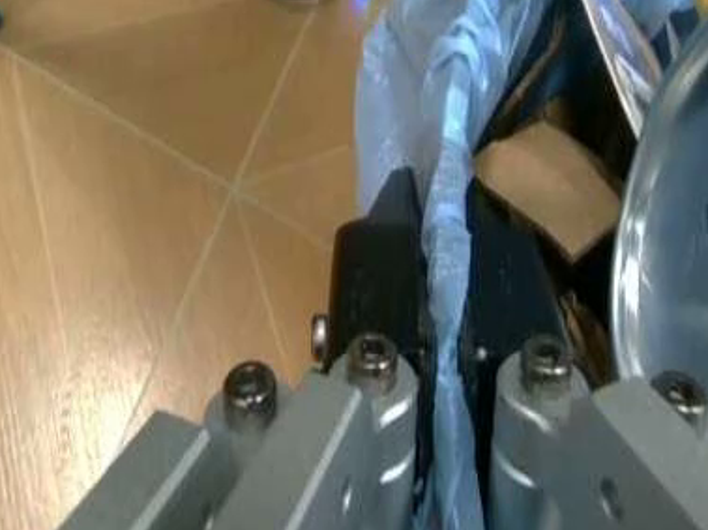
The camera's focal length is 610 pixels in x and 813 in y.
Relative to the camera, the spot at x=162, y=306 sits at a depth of 46.4 centimeters.
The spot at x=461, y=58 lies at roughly 12.3 centimeters from the camera.
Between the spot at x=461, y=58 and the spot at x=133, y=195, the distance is 41.0 centimeters.
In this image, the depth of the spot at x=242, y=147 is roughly 51.8 centimeters.
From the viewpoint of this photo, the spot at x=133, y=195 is 48.4 centimeters away.
